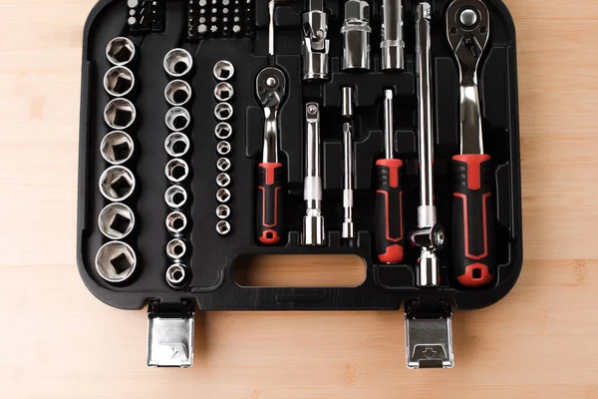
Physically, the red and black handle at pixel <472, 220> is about one hundred six millimetres in length.
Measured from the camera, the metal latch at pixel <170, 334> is seven hundred eighteen millimetres away.
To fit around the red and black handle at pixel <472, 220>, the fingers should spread thirty-three millimetres.
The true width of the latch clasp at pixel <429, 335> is thirty-eight millimetres.
